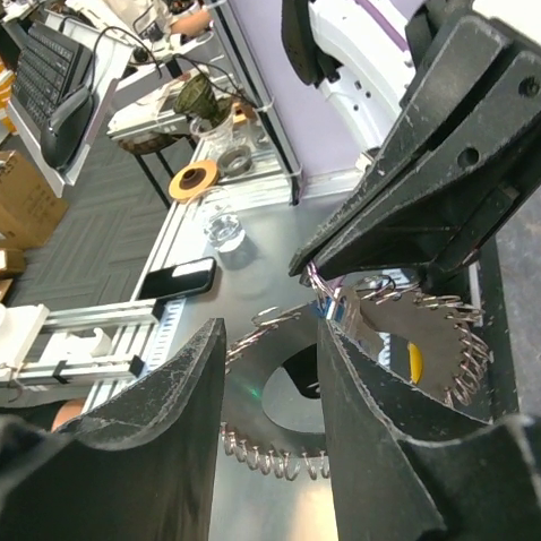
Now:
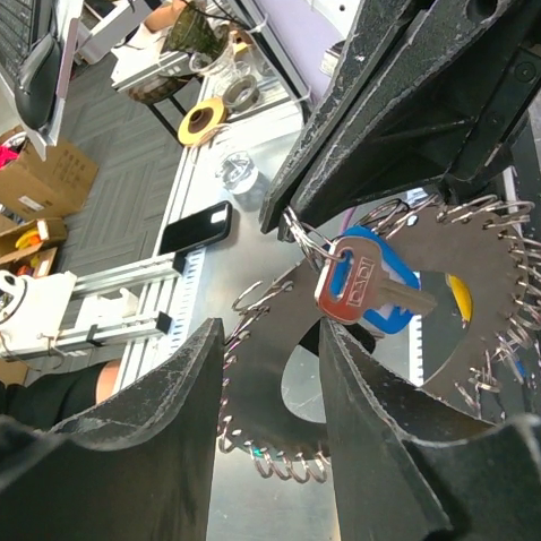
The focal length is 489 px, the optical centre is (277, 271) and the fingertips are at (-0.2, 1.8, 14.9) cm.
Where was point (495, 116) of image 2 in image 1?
[472, 228]
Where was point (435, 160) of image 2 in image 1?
[424, 250]
